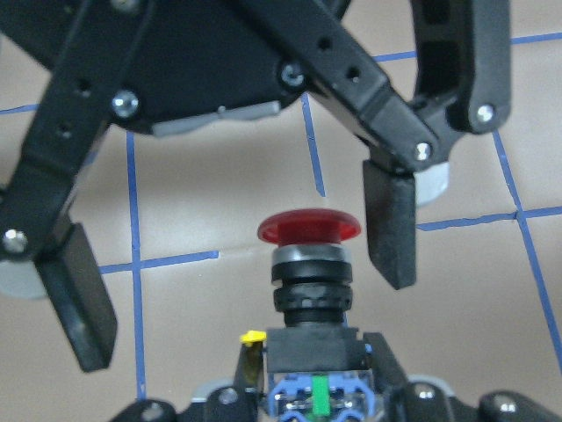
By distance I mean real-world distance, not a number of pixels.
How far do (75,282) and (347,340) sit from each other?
0.289 feet

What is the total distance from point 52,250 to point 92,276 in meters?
0.022

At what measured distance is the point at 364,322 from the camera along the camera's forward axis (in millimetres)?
475

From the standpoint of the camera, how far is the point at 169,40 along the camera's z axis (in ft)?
0.348

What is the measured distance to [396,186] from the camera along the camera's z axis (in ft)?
0.435

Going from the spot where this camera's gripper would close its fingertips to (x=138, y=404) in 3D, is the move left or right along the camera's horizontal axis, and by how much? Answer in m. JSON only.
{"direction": "left", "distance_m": 0.049}

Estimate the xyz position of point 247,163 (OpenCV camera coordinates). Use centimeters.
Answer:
(-4.7, -6.3, 53.3)

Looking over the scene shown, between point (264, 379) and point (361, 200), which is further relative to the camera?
point (361, 200)

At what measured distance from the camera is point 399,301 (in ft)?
1.575

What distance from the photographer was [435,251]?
494mm

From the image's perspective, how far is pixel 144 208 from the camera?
0.521m

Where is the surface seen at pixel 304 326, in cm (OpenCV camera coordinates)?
(0.7, 4.0, 14.0)

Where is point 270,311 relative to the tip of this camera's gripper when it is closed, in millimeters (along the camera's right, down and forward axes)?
(-26, 61, 321)

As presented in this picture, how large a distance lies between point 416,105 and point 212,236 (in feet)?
1.323

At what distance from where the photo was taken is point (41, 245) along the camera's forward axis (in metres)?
0.109

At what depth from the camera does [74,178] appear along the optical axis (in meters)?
0.107

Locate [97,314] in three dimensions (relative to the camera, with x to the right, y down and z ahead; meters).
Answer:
(-0.061, 0.034, 0.134)

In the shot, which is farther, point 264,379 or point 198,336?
point 198,336

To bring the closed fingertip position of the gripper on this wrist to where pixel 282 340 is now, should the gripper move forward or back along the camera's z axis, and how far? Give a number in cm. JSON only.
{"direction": "back", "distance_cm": 2.6}

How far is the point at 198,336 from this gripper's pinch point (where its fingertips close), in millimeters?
347

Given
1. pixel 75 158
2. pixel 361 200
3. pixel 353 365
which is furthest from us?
pixel 361 200

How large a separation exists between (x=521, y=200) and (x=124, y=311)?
1.654 feet

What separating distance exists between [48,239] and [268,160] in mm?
430

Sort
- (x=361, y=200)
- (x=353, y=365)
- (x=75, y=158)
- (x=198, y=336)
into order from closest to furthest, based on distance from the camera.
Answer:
(x=75, y=158) → (x=353, y=365) → (x=198, y=336) → (x=361, y=200)

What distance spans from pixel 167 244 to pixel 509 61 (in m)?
0.449

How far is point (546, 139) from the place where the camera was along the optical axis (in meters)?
0.528

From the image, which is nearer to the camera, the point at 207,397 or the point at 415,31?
the point at 207,397
